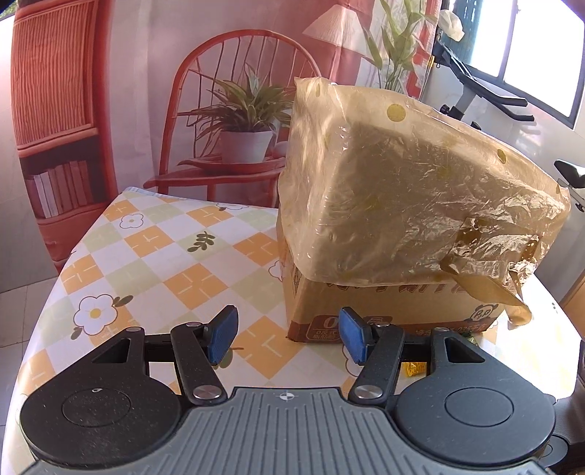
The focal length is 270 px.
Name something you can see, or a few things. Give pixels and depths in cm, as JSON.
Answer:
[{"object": "yellowish plastic bag", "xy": [402, 190], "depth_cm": 15.5}, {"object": "counter", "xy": [154, 252], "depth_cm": 32.4}]

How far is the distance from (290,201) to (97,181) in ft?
1.420

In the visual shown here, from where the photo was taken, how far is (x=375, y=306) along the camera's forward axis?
226 mm

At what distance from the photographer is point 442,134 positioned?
0.132m

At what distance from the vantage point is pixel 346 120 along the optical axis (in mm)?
134

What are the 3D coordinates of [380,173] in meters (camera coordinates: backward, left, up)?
(-0.148, -0.054, 0.043)

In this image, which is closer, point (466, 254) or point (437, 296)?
point (466, 254)

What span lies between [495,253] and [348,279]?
14.2 cm

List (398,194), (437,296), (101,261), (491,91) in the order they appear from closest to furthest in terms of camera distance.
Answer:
(398,194), (437,296), (101,261), (491,91)

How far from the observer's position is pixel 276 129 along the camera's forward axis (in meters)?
0.635

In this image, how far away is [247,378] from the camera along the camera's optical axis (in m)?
0.224

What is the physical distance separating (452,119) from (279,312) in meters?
0.243

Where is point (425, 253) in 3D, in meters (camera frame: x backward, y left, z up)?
(-0.187, -0.103, -0.004)

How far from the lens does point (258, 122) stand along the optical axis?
594mm

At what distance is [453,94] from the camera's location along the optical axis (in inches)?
43.55

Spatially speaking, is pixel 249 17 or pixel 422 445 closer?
pixel 422 445

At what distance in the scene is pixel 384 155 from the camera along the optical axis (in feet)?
0.462

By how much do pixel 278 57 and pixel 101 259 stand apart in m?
0.541
